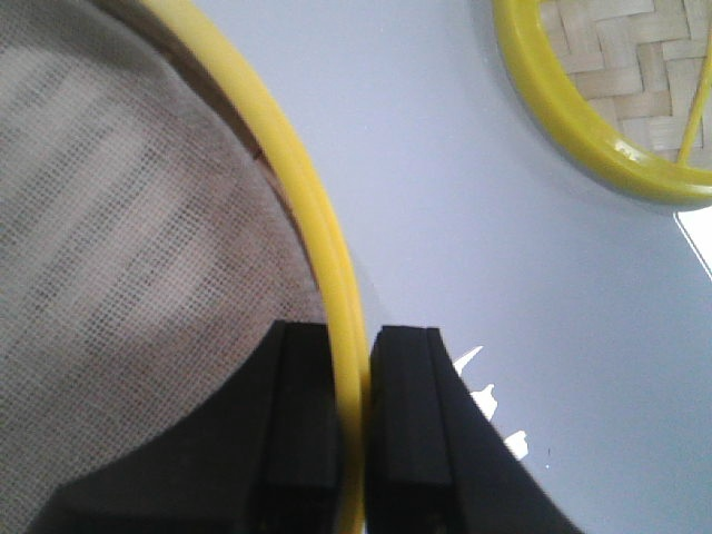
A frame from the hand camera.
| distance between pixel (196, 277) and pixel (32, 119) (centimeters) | 7.0 |
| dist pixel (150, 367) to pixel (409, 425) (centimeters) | 11.8 |
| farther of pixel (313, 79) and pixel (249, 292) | pixel (313, 79) |
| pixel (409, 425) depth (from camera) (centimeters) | 8.2 |
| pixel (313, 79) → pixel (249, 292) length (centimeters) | 14.9 |
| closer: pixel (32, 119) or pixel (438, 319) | pixel (32, 119) |
